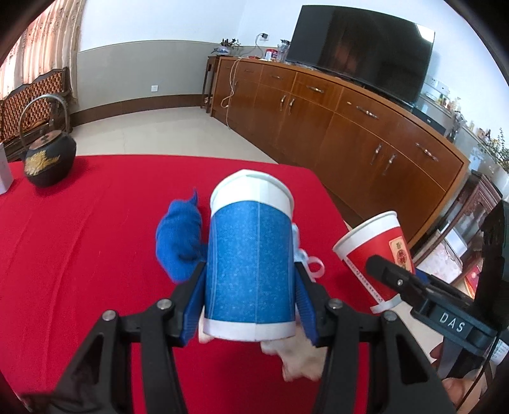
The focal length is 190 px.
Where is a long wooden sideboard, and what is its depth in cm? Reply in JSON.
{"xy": [377, 158], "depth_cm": 83.3}
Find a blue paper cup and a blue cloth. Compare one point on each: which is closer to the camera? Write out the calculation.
Blue paper cup: at (250, 289), depth: about 8.4 cm
Blue cloth: at (179, 246), depth: about 18.7 cm
Comparison: 8.4 < 18.7
Answer: blue paper cup
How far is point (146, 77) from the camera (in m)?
1.699
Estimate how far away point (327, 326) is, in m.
0.064
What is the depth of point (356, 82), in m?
0.965
